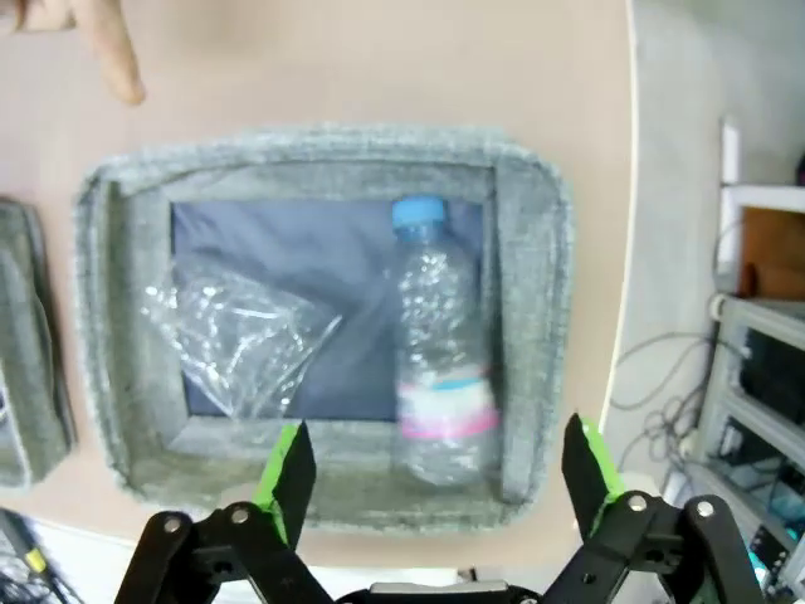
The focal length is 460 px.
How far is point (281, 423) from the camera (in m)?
0.325
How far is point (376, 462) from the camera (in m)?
0.323
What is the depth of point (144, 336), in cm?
29.9
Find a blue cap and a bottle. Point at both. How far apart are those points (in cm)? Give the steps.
Blue cap: pixel (411, 210), depth ≈ 28.3 cm
Bottle: pixel (445, 403), depth ≈ 29.9 cm
Difference in the image plane ≈ 12.5 cm
Depth difference = 29.9 - 28.3 = 1.6 cm
Straight-line distance = √(difference in the image plane² + depth difference²) = √(12.5² + 1.6²) = 12.6 cm
